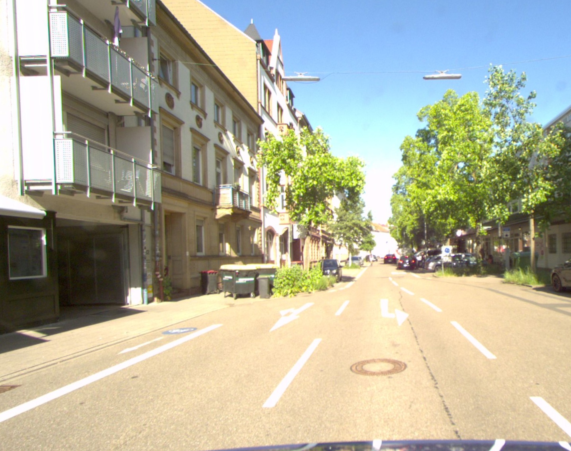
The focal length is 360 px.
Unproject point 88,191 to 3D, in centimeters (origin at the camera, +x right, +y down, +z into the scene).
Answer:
(-439, -74, 1020)

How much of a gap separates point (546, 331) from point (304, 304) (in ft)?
27.4

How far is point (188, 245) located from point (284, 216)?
14375 mm

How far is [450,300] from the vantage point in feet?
37.9

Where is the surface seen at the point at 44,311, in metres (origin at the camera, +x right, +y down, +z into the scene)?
(-5.56, 2.16, 10.44)

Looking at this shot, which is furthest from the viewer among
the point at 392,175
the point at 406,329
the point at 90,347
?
the point at 392,175

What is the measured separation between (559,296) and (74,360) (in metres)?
14.2

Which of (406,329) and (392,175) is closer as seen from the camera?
(406,329)

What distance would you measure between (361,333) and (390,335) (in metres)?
0.73

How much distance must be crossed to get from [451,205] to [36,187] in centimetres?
1997

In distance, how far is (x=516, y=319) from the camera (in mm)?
7708

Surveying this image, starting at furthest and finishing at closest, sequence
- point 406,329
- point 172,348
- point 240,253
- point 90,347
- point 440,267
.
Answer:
1. point 440,267
2. point 240,253
3. point 90,347
4. point 172,348
5. point 406,329

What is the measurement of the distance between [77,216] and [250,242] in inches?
505

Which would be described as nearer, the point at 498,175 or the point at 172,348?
the point at 172,348

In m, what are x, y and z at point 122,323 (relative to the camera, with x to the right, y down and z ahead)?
(-4.19, 2.71, 11.14)

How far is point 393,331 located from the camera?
24.3 feet

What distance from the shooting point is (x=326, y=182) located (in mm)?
16480

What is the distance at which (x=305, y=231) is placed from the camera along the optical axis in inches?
779

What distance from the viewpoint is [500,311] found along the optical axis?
896 centimetres

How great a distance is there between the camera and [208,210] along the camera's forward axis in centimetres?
1890

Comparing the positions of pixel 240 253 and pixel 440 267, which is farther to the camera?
pixel 440 267

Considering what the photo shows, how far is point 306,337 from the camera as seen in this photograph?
767 cm

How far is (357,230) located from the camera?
131 feet
